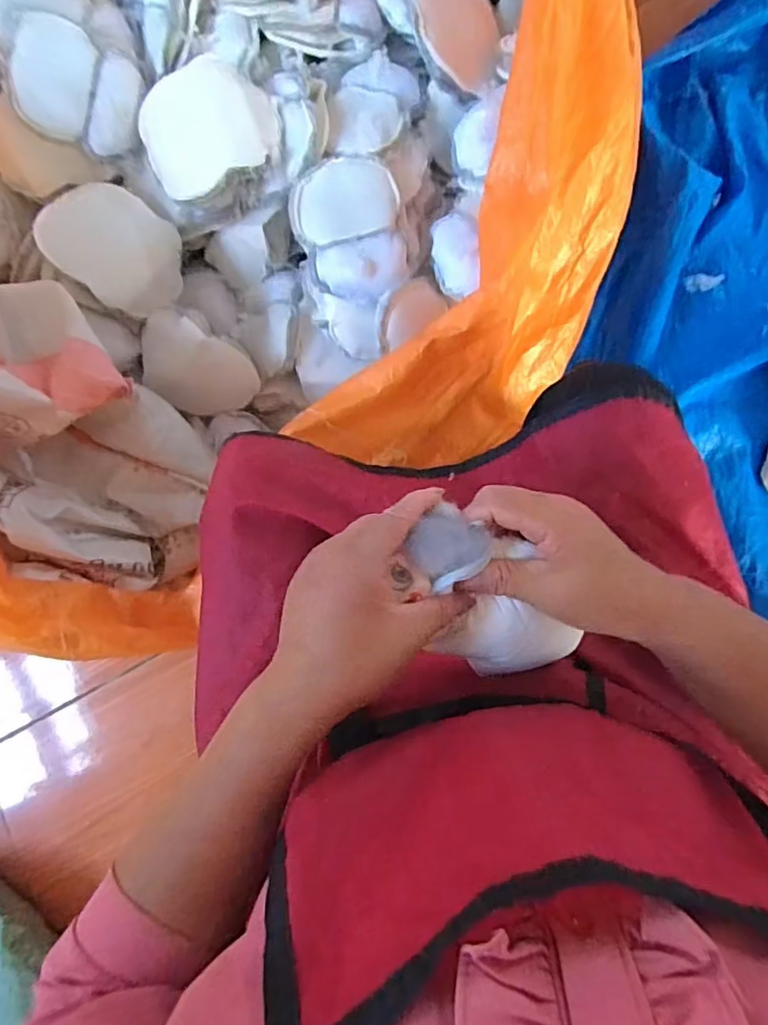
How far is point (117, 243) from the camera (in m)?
0.750
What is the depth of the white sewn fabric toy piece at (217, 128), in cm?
71.9
